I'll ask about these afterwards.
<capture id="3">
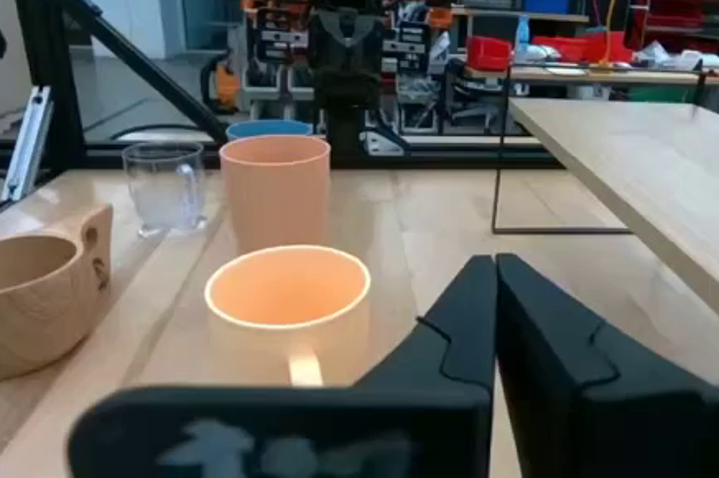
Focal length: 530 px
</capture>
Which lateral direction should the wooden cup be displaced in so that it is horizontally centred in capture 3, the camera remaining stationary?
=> right
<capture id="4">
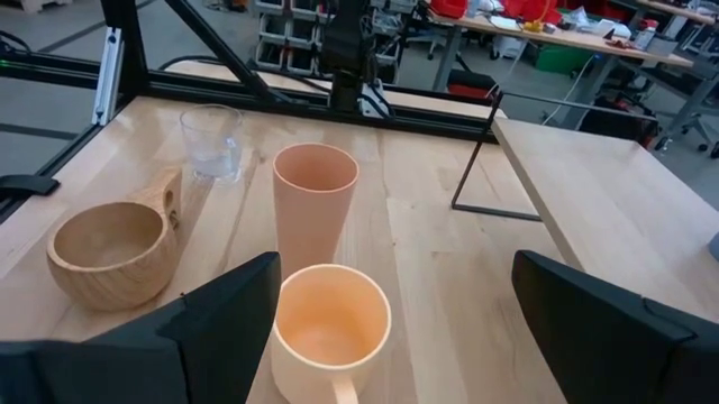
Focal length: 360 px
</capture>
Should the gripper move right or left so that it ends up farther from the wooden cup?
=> right
